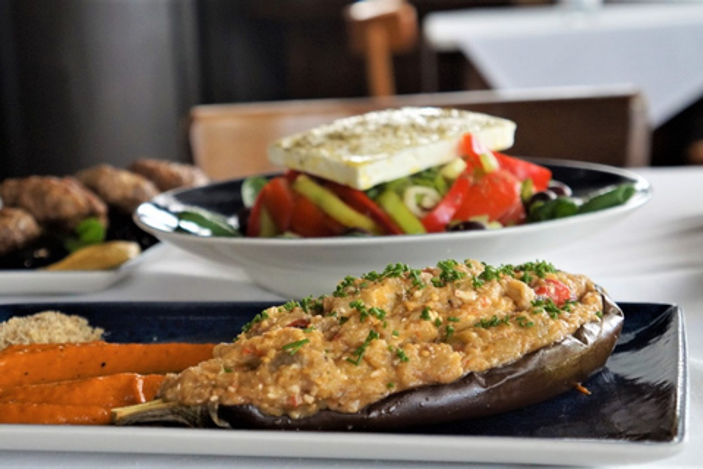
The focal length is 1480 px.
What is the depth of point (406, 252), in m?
0.680
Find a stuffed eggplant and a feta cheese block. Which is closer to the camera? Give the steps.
Stuffed eggplant: pixel (400, 353), depth ≈ 54.5 cm
Feta cheese block: pixel (388, 142), depth ≈ 74.9 cm
Comparison: 54.5 < 74.9
Closer to the camera: stuffed eggplant
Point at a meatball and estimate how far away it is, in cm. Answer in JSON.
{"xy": [117, 186], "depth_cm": 96.6}
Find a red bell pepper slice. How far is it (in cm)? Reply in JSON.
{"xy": [506, 163], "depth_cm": 77.9}
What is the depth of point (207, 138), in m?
1.170
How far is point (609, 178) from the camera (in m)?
0.816
